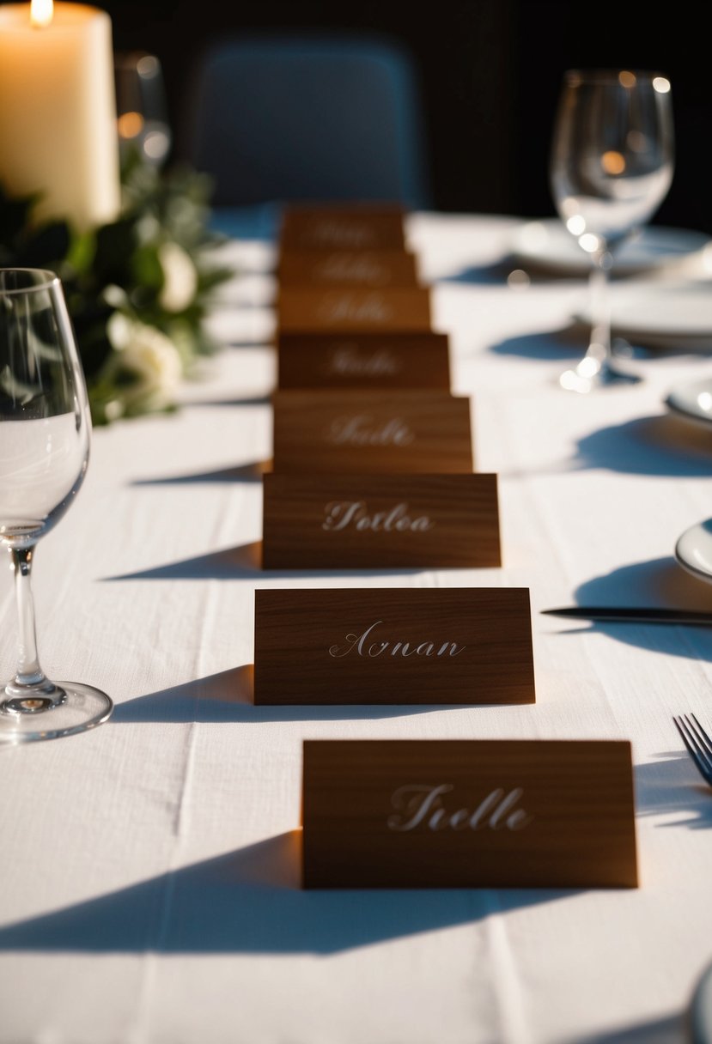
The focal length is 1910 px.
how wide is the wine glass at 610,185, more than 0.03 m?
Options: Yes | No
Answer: Yes
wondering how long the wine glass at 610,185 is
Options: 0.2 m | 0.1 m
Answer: 0.2 m
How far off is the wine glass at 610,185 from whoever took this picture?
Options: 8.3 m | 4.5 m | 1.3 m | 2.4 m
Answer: 1.3 m
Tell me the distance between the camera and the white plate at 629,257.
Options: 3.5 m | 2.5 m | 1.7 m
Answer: 1.7 m
